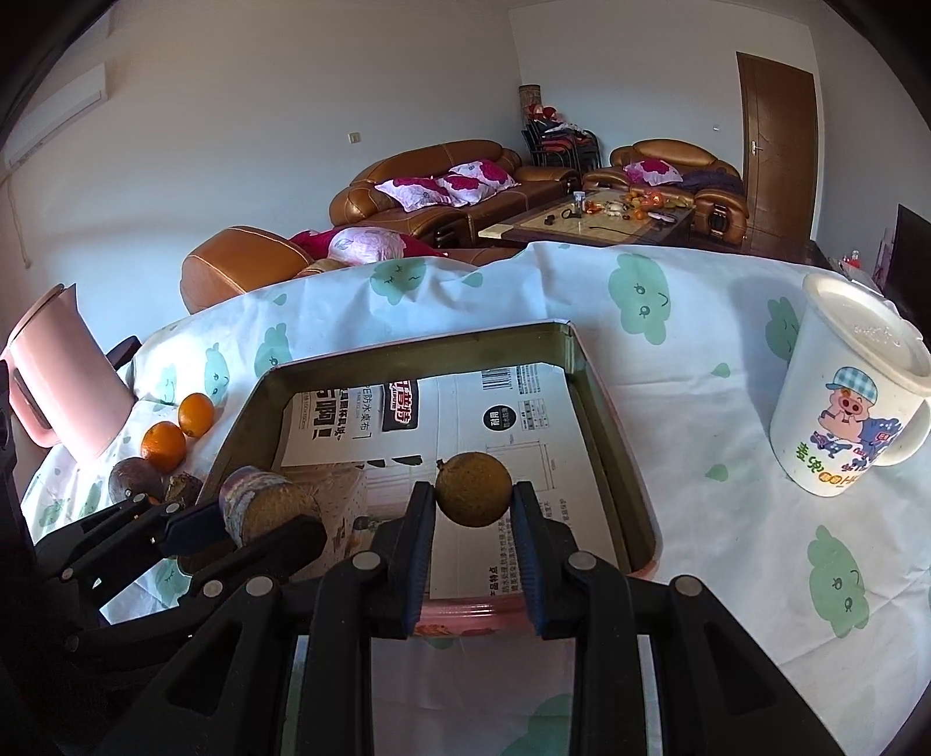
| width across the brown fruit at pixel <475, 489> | 2.5 cm. |
